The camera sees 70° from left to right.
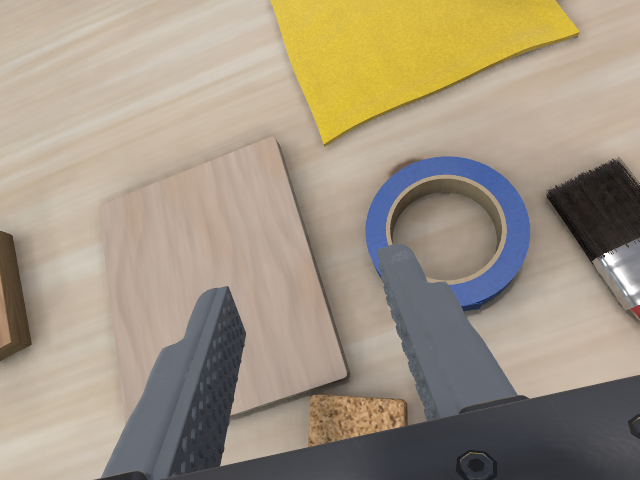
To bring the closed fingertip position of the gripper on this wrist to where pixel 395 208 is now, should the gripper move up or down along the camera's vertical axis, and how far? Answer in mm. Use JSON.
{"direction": "up", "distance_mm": 41}

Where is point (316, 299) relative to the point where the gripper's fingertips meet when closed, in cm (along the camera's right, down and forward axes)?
(0.1, 2.6, 18.4)

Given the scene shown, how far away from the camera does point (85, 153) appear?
0.45 m

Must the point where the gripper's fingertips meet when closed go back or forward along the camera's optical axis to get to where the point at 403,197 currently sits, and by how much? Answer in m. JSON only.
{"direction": "forward", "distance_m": 0.185}

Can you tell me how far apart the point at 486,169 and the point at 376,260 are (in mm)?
103

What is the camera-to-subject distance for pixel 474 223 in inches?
13.47

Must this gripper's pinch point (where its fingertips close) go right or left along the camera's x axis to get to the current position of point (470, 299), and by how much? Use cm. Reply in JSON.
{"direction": "right", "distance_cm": 10.4}

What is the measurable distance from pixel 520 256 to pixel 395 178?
0.10m

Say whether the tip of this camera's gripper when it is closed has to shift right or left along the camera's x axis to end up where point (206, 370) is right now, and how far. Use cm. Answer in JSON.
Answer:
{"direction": "left", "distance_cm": 2.5}

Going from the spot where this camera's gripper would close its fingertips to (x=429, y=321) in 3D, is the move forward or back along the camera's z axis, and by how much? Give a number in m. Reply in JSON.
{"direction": "back", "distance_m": 0.049}

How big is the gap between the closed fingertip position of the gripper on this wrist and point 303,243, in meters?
0.20

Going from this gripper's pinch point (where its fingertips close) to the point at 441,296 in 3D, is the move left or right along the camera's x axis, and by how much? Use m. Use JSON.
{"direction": "right", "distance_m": 0.033}

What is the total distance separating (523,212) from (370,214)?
0.10 m

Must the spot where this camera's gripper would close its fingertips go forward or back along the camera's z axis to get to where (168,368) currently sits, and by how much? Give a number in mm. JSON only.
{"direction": "back", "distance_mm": 40}

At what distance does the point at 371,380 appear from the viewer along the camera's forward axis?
1.063 feet

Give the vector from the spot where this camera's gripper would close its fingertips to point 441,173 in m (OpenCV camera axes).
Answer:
(0.093, -0.066, 0.182)

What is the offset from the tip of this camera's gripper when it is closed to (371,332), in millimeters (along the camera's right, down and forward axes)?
(41, 51, 183)

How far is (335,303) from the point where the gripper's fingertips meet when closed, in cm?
19.8

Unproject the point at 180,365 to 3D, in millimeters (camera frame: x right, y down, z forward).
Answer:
(-34, 31, 111)

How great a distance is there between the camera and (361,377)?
1.070 ft
